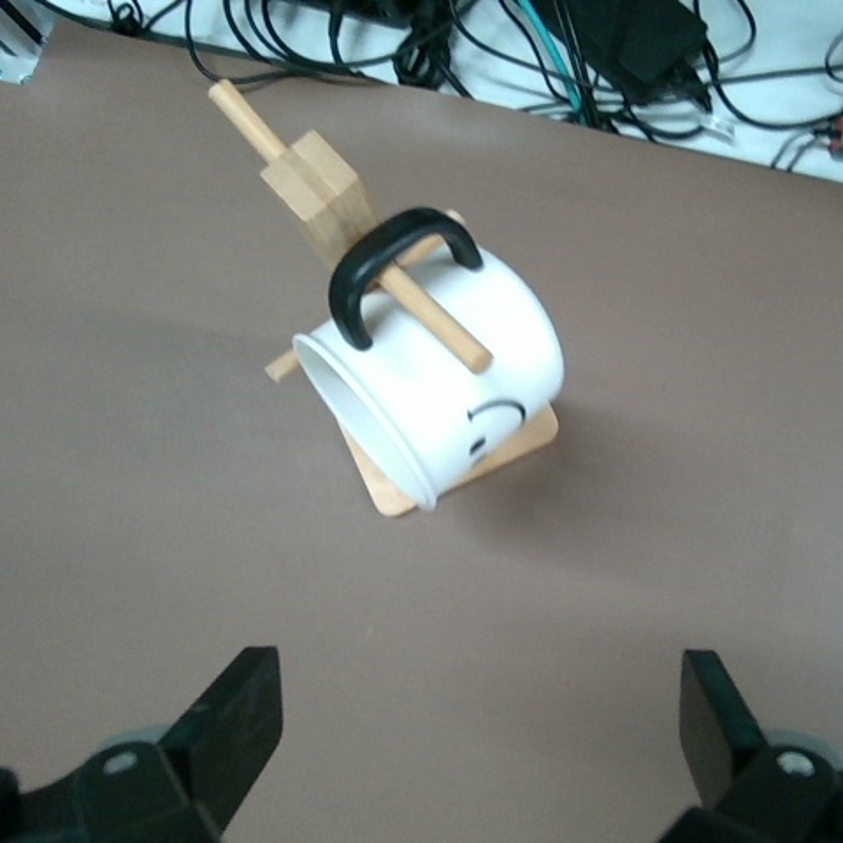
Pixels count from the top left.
Gripper needs to face the cup. What's the shift across and up/down (cm)? Answer in a sentence.
=> The lateral and vertical move bringing the gripper in line with the cup is 2.7 cm to the left and 5.8 cm up.
Quick check: fingertips to the cup, along the approach axis, how far (cm)? Answer in a sentence.
=> Counting only the direction the gripper points, the cup is ahead of the jaw tips by 10.2 cm.
